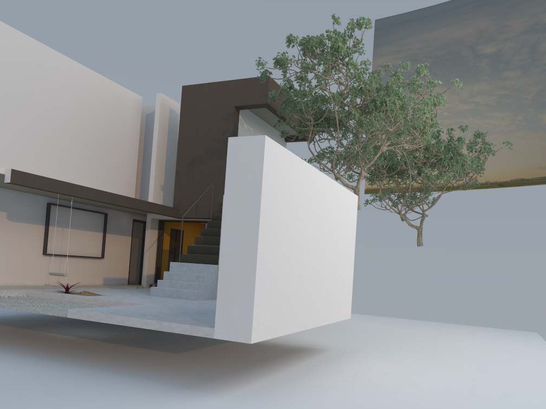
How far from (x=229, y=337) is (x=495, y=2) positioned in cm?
2174

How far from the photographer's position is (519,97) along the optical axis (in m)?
20.2

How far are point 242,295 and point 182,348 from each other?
3340 millimetres

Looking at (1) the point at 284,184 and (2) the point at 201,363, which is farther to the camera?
(2) the point at 201,363

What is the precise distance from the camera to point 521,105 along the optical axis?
65.9 feet

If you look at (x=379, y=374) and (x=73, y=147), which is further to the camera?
(x=73, y=147)

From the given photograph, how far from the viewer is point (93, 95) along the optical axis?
43.6 feet

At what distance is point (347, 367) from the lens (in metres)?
7.43

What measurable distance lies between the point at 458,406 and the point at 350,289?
3.60m

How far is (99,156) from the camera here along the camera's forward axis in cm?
1341

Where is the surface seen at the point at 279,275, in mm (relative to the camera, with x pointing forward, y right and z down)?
(5903, 84, 883)

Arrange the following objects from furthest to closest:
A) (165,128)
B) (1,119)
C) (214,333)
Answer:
(165,128) → (1,119) → (214,333)

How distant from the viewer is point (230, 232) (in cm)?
552

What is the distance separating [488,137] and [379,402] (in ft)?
59.3

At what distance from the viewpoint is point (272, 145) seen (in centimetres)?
569

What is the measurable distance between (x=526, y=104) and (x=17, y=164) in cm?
1875

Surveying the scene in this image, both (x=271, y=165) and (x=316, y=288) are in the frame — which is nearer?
(x=271, y=165)

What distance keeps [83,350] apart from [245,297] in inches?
140

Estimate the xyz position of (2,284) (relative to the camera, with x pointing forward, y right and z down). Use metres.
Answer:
(10.66, -6.10, 1.80)

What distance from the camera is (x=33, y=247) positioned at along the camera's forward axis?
1142cm

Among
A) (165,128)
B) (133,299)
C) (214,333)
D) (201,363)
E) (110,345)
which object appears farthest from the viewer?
(165,128)

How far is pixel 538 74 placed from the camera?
780 inches

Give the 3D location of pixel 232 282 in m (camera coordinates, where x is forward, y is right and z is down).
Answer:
(5.41, -0.47, 0.90)
